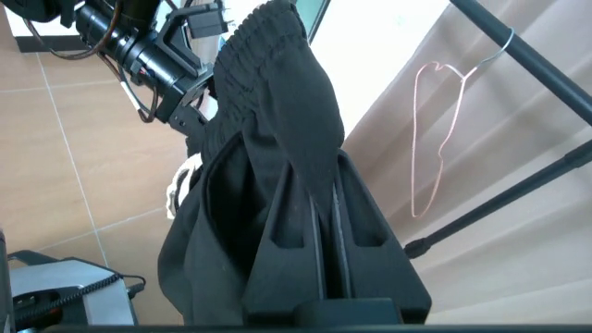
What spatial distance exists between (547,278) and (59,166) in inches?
66.17

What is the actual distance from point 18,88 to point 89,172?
58.3 cm

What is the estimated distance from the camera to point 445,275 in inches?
37.28

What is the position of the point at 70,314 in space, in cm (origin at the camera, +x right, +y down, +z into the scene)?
(-60.2, 39.6, 78.4)

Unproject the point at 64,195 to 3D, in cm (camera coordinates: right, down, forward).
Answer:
(-91.3, 11.0, 115.7)

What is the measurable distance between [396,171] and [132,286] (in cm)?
89.5

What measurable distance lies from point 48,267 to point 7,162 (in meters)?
0.627

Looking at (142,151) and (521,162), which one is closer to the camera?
(521,162)

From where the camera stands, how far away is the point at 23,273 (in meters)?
0.802

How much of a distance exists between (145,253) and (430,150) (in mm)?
1076

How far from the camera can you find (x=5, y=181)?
1.113 m

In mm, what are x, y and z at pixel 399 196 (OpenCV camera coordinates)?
(356, 98, 1011)

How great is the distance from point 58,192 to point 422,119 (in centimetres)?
136.1

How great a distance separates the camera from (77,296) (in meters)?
0.806

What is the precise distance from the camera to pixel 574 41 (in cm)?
57.5

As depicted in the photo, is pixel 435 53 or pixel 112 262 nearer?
pixel 435 53

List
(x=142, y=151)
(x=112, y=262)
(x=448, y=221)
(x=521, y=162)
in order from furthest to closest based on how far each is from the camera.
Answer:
1. (x=142, y=151)
2. (x=112, y=262)
3. (x=448, y=221)
4. (x=521, y=162)

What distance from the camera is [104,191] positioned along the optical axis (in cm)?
121.8

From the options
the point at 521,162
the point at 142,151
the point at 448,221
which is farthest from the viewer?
the point at 142,151

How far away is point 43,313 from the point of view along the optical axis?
2.544ft

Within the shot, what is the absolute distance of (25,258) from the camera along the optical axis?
2.812 feet

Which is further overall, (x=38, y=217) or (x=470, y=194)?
(x=38, y=217)

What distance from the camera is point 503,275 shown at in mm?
776
